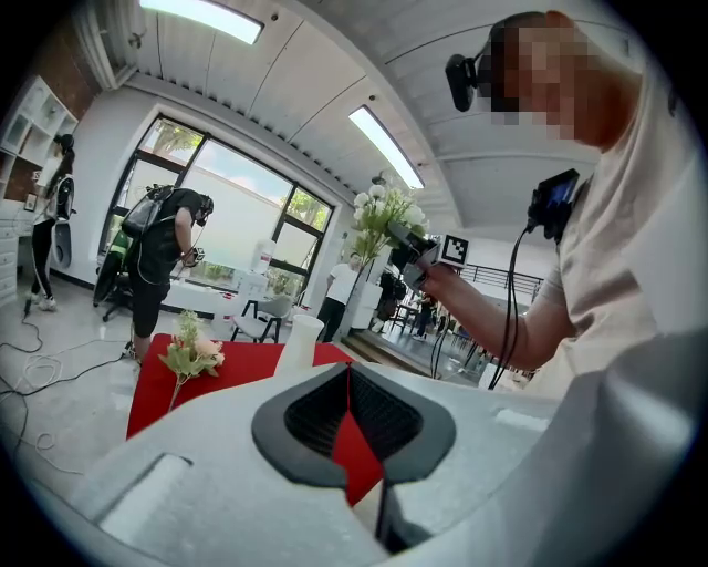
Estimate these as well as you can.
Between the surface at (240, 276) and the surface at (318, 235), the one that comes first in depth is the surface at (240, 276).
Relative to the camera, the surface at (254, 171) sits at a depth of 2.27 m.
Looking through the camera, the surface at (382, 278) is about 3.89 m away.
